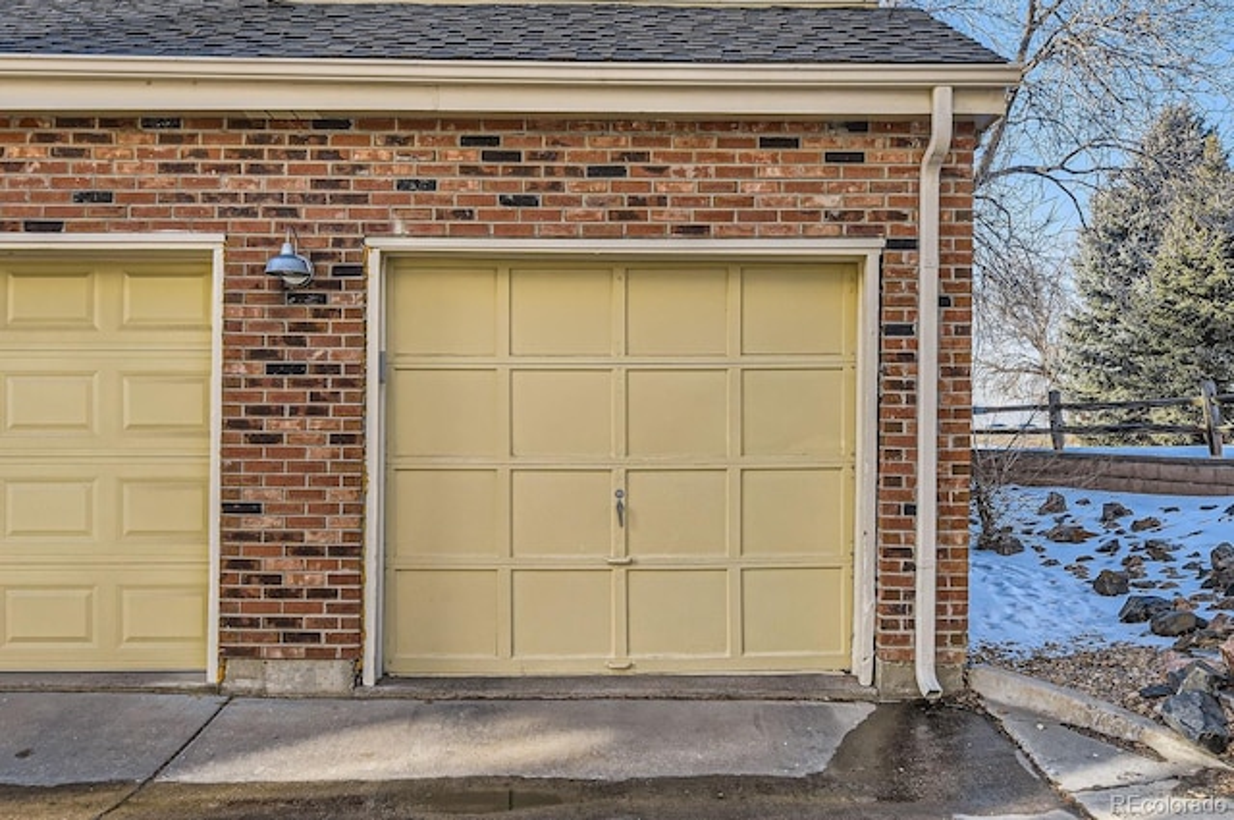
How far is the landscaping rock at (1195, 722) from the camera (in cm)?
368.0
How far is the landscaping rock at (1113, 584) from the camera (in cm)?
609.0
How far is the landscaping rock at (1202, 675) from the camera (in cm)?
396.5
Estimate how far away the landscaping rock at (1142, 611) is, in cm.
544.1
